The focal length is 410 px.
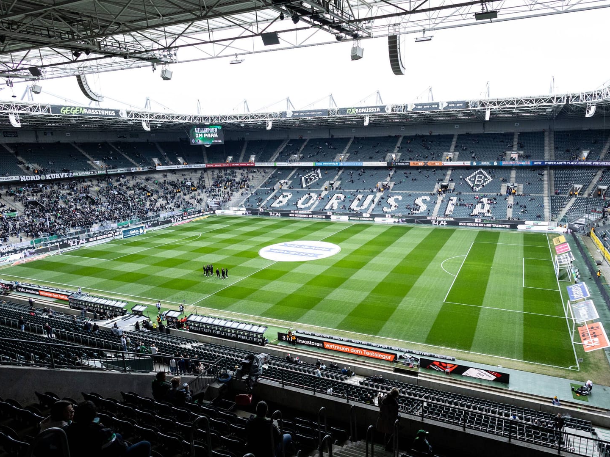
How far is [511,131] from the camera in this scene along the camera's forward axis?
191ft

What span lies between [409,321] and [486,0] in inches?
659

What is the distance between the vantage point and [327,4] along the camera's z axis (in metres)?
12.9

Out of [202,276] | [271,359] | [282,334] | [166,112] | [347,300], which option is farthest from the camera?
[166,112]

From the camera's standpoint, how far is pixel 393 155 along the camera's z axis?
6297cm

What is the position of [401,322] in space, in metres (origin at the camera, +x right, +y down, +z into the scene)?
(5.61, 5.43, 23.12)

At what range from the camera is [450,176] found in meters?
57.7

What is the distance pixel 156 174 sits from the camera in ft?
235

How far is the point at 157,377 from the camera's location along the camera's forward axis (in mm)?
9197

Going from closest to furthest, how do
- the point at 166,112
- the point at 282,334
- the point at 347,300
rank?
1. the point at 282,334
2. the point at 347,300
3. the point at 166,112

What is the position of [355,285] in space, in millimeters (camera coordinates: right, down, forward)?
(3705, 4144, 29269)

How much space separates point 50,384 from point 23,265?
118 ft

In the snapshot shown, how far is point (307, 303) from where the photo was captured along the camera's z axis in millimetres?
26541

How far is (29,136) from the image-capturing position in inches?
2398

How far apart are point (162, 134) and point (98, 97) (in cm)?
5127

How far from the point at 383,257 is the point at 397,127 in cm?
3694

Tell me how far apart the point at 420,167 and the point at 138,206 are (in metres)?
41.2

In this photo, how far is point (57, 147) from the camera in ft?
207

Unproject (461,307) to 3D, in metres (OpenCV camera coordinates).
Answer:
(9.75, 4.93, 24.56)

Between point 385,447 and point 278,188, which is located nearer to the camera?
point 385,447

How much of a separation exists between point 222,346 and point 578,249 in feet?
110

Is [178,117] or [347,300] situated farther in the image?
[178,117]

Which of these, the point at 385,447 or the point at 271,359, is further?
the point at 271,359
